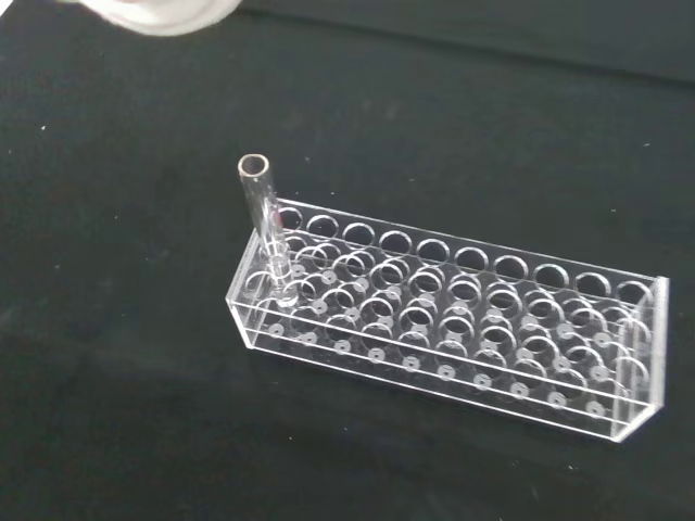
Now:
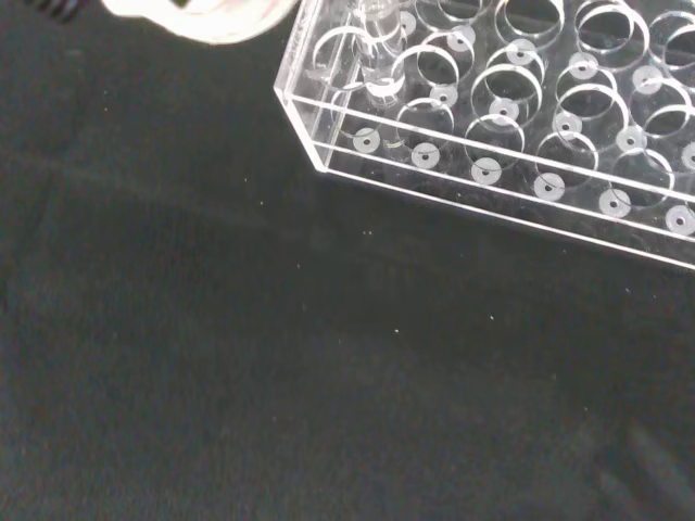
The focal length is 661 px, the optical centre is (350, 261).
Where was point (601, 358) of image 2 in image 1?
[406, 450]
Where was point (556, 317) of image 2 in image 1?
[382, 427]
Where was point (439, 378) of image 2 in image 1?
[315, 465]
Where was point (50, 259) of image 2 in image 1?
[80, 404]
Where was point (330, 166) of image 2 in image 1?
[255, 344]
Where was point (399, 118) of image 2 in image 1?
[294, 318]
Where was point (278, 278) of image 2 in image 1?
[221, 410]
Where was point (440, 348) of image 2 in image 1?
[316, 448]
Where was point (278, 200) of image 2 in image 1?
[224, 365]
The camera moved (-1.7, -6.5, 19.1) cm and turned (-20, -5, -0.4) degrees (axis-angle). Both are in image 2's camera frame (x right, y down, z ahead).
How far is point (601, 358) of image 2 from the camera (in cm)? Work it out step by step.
Same point in image 1: (406, 450)
Lens distortion: small
With the camera's turn undone = (406, 450) rotated by (20, 5, 0.4) degrees = (462, 215)
Parallax in y = 215 − 358 = -143 px
Pixels from centre = 215 − 261 = -46 px
Depth = (focal length × move down − pixels from centre × move ahead) ÷ parallax = (661 × (-6.5) − (-46) × 19.1) ÷ (-143) = (-4296.5 − (-878.6)) ÷ (-143) = -3417.9 ÷ (-143) = 23.9 cm
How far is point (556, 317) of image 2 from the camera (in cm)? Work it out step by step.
Same point in image 1: (382, 427)
Lens distortion: small
With the camera's turn undone = (382, 427) rotated by (20, 5, 0.4) degrees = (439, 193)
Parallax in y = 193 − 317 = -124 px
Pixels from centre = 193 − 261 = -68 px
Depth = (focal length × move down − pixels from centre × move ahead) ÷ parallax = (661 × (-6.5) − (-68) × 19.1) ÷ (-124) = (-4296.5 − (-1298.8)) ÷ (-124) = -2997.7 ÷ (-124) = 24.2 cm
